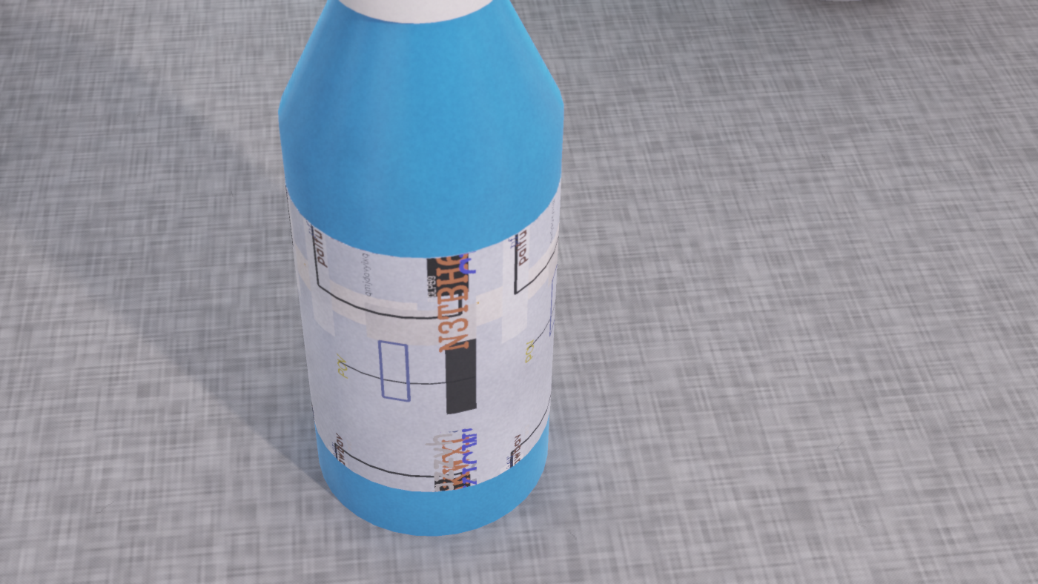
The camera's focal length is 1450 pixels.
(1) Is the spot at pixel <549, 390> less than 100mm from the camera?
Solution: Nope.
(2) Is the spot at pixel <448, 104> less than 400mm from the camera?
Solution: Yep.
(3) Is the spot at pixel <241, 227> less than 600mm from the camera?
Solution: Yep.
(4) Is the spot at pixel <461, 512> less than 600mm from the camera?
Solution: Yep.
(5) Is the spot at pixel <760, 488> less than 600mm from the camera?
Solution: Yep.
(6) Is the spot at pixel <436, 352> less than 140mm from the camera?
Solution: Nope.
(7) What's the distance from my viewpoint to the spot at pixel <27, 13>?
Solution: 446mm.
